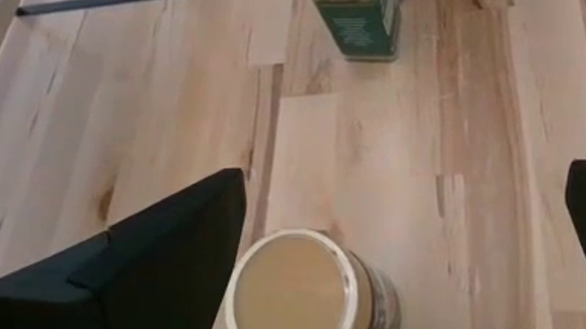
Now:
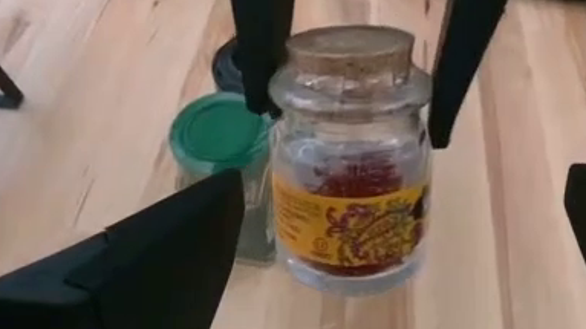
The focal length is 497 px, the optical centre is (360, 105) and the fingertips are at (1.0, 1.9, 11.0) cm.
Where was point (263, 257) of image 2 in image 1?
[388, 51]
